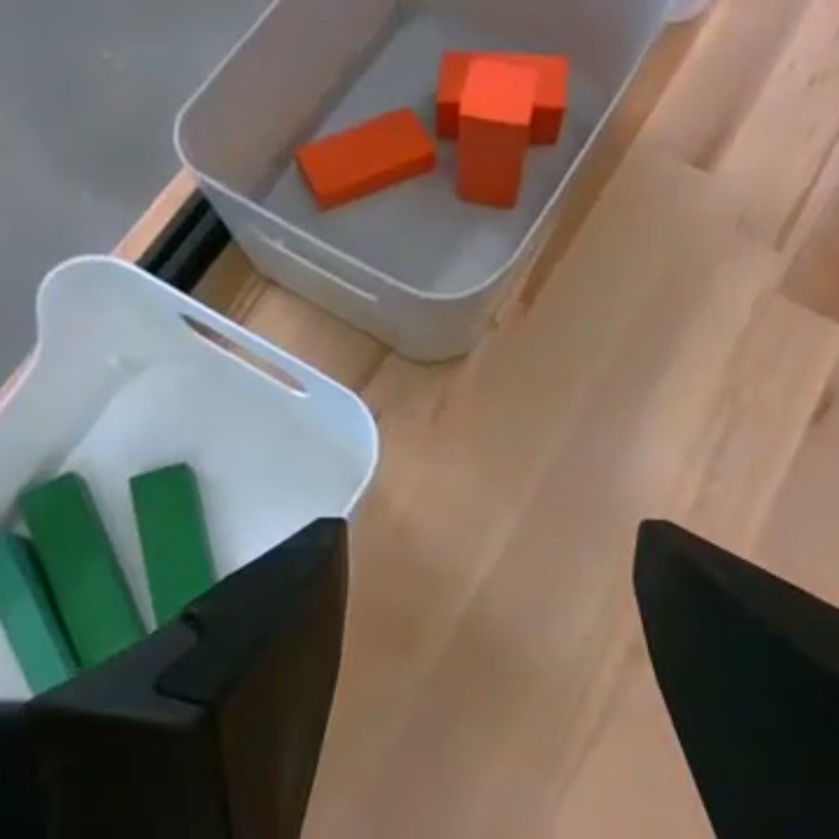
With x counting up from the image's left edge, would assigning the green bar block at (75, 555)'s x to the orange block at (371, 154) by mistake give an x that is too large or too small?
too small

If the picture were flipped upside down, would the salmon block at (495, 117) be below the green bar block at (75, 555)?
yes

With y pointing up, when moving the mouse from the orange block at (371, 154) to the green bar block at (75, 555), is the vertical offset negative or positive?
negative

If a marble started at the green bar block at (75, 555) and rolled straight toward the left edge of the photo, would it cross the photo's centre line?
no

